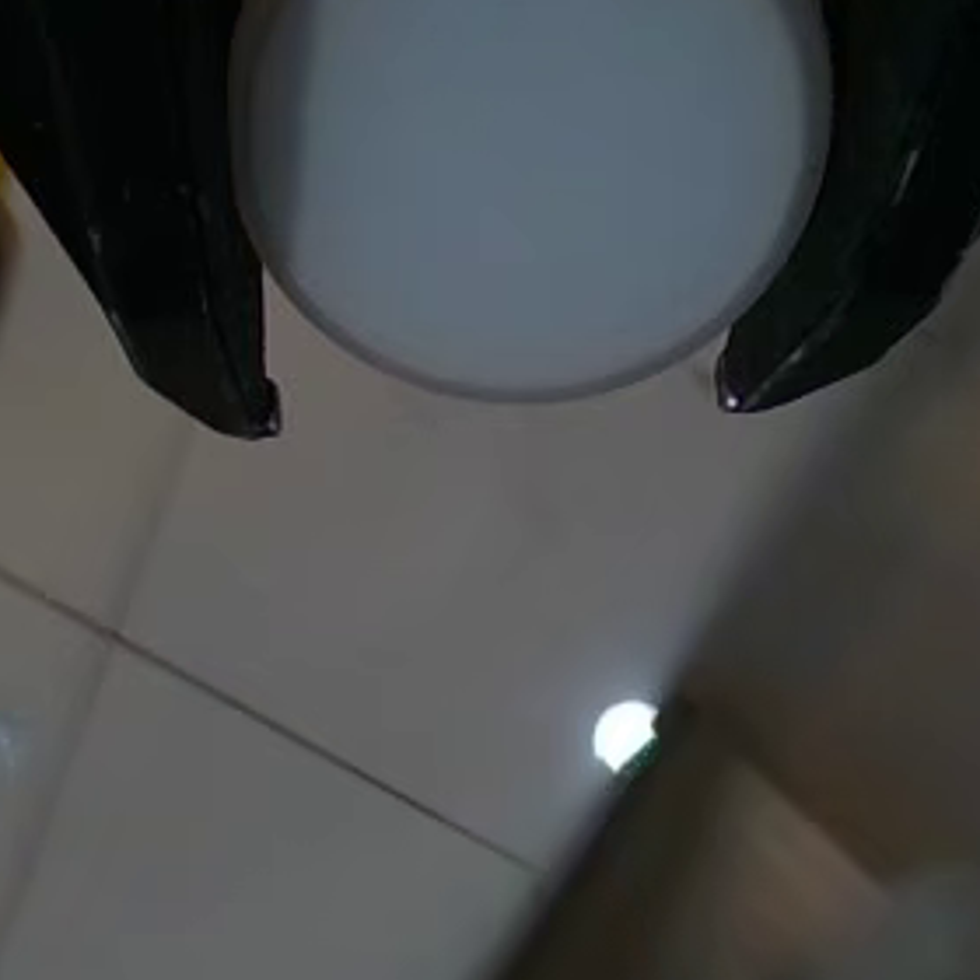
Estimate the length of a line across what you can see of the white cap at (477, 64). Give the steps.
True size: about 3.3 cm
Opposite edges: (236, 64), (827, 64)
Size in pixels = 827 - 236 = 591 px
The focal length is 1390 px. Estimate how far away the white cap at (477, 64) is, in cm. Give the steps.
Depth = focal length * true size / size in pixels = 1390 * 3.3 / 591 = 7.8 cm
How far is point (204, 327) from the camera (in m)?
0.09
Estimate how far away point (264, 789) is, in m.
0.81
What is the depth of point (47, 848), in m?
0.85
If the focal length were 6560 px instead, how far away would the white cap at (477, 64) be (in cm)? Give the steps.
Depth = focal length * true size / size in pixels = 6560 * 3.3 / 591 = 36.6 cm
